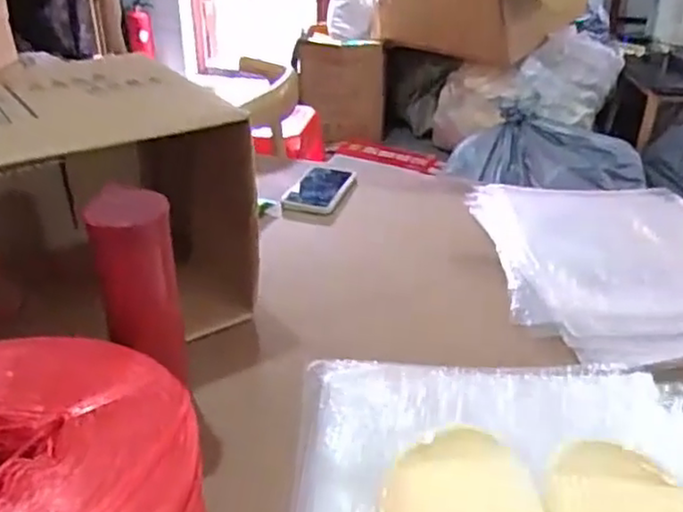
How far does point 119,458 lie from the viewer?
0.46 metres

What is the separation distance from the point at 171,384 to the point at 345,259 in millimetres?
479

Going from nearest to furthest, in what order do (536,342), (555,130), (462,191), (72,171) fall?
(536,342) → (72,171) → (462,191) → (555,130)

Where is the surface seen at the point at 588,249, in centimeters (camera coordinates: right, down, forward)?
(36.2, -1.0, 100.6)

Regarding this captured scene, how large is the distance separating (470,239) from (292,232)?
0.26 m

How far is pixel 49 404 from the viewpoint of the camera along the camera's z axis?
0.50m

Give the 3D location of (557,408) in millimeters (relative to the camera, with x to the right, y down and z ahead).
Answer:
(185, 130, 588)

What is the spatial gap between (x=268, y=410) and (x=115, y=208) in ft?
0.95

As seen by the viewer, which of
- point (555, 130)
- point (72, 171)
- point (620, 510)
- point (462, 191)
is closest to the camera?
point (620, 510)

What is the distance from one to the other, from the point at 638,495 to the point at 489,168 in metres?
2.28

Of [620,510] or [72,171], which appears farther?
[72,171]

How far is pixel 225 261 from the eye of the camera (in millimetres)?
791

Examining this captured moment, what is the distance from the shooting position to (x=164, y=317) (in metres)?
0.62

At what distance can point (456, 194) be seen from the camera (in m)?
1.15

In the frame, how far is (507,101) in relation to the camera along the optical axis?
9.228 feet

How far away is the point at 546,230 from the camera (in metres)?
1.05

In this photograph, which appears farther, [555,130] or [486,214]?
[555,130]

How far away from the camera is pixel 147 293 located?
0.61m

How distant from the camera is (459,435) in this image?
1.634 ft

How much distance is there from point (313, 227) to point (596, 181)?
5.816 feet

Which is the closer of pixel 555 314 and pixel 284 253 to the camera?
pixel 555 314

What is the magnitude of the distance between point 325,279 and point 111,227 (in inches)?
14.92

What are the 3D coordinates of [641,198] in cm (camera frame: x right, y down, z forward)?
(50.8, -9.7, 116.2)
